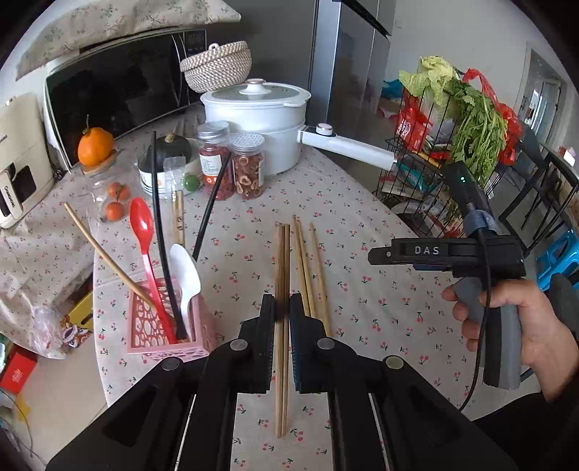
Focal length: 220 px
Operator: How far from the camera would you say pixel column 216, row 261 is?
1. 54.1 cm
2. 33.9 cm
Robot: 2
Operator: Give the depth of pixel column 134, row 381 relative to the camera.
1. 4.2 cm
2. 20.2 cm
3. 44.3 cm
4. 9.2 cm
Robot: 2
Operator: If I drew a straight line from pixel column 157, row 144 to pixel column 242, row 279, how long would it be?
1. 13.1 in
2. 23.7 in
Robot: 1
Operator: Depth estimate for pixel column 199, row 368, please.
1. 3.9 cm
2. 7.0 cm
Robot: 2
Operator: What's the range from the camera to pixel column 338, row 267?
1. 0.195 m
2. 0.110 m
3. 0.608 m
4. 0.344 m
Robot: 4
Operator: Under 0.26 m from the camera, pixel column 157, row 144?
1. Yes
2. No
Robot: 2
